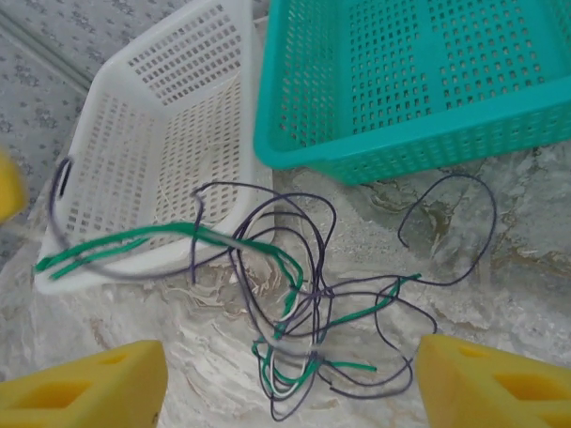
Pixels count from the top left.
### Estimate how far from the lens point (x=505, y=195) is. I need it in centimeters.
Depth: 28.1cm.

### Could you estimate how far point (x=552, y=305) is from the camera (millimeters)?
The camera is 237mm from point (x=552, y=305).

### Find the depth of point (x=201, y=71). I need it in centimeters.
The depth is 51.6cm.

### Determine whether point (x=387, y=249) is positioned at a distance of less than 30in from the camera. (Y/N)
Y

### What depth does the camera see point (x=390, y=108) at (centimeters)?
The camera is 36.9cm from point (x=390, y=108).

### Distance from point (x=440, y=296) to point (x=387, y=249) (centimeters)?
That's roughly 5.7cm.

